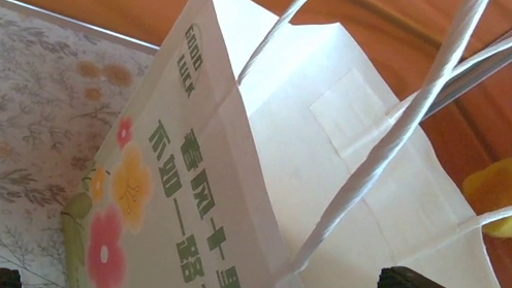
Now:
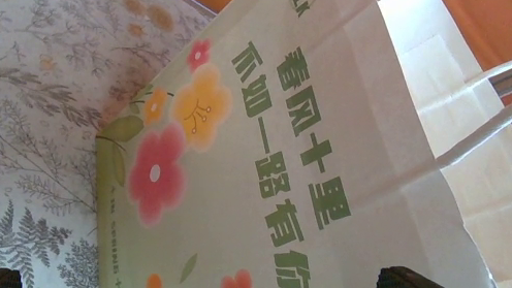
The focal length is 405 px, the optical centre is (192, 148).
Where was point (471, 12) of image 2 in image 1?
[432, 3]
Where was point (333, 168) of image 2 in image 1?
[230, 257]
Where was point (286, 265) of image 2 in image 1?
out of view
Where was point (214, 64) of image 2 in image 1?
[136, 142]
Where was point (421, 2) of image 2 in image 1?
[330, 41]
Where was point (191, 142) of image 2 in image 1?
[127, 223]
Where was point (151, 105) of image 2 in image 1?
[96, 183]
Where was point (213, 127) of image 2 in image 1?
[141, 208]
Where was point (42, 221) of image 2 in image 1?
out of view
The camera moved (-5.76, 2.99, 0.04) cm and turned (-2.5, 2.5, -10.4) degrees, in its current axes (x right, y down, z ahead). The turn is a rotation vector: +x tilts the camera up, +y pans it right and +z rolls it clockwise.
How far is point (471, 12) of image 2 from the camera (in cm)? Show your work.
Match in image 1: (432, 3)
Lens distortion: small
Without the rotation = (432, 3) rotated by (2.5, -2.5, 10.4) degrees = (435, 31)
Shift in x = 435 − 471 = -36 px
Pixels from centre = 435 − 192 = 243 px
Depth = (focal length × move right − pixels from centre × move ahead) ÷ shift = (405 × (-5.76) − 243 × 0.04) ÷ (-36) = (-2332.8 − 9.72) ÷ (-36) = -2342.52 ÷ (-36) = 65.1 cm
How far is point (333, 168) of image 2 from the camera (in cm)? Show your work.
Match in image 1: (230, 257)
Lens distortion: small
Without the rotation = (230, 257) rotated by (2.5, -2.5, 10.4) degrees = (194, 242)
Shift in x = 194 − 333 = -139 px
Pixels from centre = 194 − 192 = 2 px
Depth = (focal length × move right − pixels from centre × move ahead) ÷ shift = (405 × (-5.76) − 2 × 0.04) ÷ (-139) = (-2332.8 − 0.08) ÷ (-139) = -2332.88 ÷ (-139) = 16.8 cm
